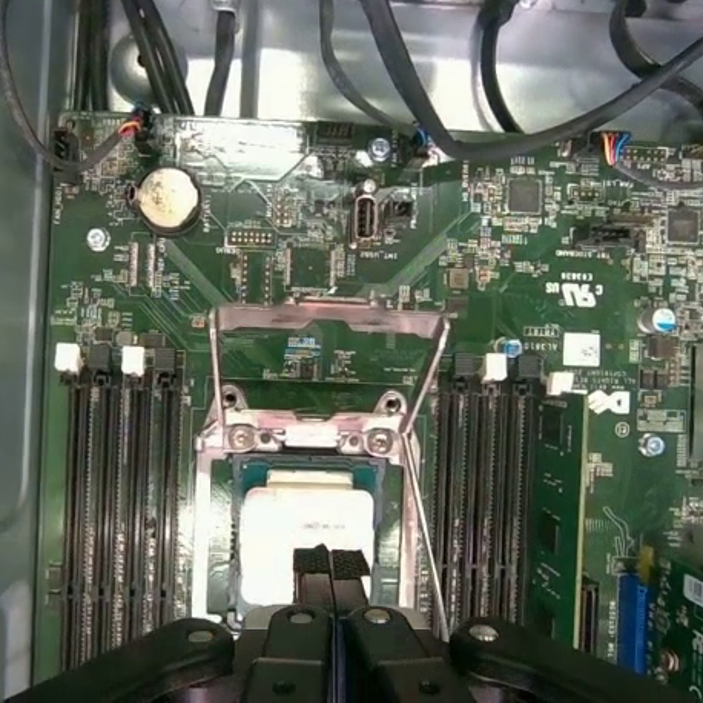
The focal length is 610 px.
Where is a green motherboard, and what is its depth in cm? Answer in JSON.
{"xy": [346, 266], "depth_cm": 21.2}
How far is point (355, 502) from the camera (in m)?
0.203
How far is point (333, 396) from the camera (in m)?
0.212
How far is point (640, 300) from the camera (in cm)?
21.7
